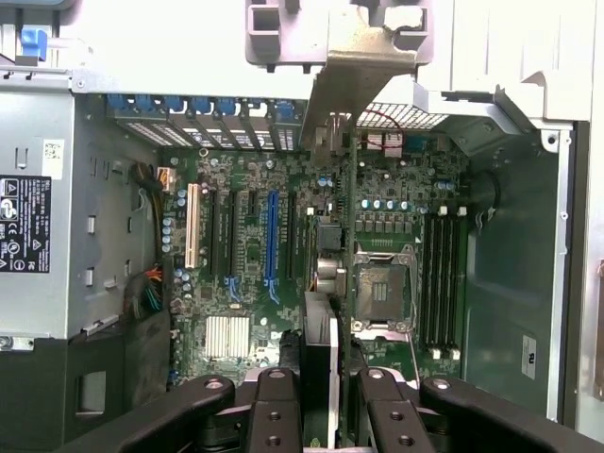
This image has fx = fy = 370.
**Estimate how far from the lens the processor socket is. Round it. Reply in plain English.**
Somewhere near 39 centimetres.

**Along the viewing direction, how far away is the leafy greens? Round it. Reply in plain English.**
The camera can't see the leafy greens from here.

